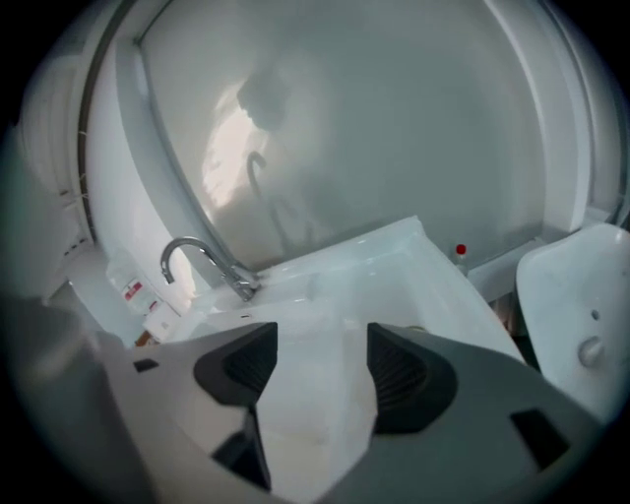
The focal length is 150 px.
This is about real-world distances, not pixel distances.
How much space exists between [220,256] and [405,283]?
0.729m

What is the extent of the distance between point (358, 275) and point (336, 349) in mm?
183

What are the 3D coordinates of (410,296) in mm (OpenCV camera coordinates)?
(153, 77, 223)

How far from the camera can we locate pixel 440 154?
313mm

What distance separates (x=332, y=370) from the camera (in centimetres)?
27.3

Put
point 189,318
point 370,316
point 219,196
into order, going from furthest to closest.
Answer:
point 189,318
point 219,196
point 370,316

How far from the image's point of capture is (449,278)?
19.6 cm

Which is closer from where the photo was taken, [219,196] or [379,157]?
[379,157]

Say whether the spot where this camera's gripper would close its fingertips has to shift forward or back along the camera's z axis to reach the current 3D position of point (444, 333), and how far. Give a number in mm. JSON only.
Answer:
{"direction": "forward", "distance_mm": 37}

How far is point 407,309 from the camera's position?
0.209m

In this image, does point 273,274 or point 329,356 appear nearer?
point 329,356

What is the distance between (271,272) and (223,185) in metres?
0.367

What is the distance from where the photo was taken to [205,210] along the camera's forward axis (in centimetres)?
53.3

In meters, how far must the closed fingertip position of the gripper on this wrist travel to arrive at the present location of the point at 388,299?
0.194

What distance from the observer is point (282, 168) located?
412 mm

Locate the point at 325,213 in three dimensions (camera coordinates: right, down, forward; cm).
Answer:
(1.7, -12.2, 46.4)

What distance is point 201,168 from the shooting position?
43.7cm

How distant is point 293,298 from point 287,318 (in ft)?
0.221

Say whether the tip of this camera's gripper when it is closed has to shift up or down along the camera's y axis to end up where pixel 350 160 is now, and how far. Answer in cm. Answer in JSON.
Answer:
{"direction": "up", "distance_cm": 30.7}

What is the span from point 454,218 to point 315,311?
528 millimetres

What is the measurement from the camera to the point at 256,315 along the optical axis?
0.389 m

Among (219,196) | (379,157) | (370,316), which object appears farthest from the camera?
(219,196)

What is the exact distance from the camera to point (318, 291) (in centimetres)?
33.6

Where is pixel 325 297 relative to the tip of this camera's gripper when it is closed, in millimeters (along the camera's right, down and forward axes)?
(18, 49, 211)

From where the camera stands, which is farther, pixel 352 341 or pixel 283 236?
pixel 283 236

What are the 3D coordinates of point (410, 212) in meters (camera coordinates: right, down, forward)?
(0.284, -0.123, 0.415)

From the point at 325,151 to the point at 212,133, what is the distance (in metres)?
0.408
